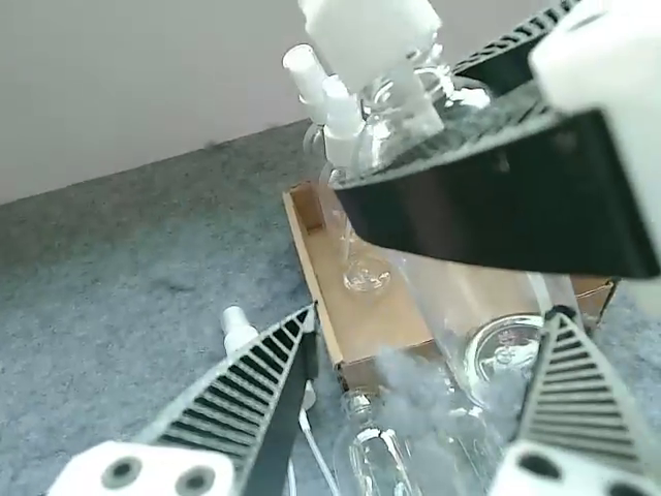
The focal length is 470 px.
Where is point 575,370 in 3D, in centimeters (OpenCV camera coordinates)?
(4.7, 2.4, 9.0)

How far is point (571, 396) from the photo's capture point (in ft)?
0.279

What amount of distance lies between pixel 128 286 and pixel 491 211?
336 mm

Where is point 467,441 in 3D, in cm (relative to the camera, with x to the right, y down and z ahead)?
(6.2, 8.8, 21.3)

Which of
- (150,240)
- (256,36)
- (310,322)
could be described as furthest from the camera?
(256,36)

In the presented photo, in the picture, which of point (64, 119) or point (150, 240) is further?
point (64, 119)

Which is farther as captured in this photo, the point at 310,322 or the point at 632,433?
the point at 310,322

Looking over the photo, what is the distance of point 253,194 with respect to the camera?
0.405 meters

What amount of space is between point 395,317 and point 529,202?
23.2 cm

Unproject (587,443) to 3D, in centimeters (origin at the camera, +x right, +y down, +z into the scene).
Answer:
(4.2, 3.2, 7.7)

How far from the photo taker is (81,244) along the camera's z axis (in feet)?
1.306

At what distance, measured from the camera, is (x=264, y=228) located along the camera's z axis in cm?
37.1

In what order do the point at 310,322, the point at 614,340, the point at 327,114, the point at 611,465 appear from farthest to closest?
1. the point at 614,340
2. the point at 327,114
3. the point at 310,322
4. the point at 611,465

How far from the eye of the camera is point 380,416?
0.804 ft

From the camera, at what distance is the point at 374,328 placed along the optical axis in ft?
0.937

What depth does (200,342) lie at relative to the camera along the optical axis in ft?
0.998

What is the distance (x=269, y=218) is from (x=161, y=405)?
16.3 cm

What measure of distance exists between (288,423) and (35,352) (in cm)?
29.3

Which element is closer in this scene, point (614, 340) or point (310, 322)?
point (310, 322)

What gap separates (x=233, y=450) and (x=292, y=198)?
0.260 m

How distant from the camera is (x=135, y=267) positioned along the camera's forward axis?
366 mm

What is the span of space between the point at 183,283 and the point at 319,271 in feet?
0.337

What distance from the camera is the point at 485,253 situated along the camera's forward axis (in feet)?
0.235
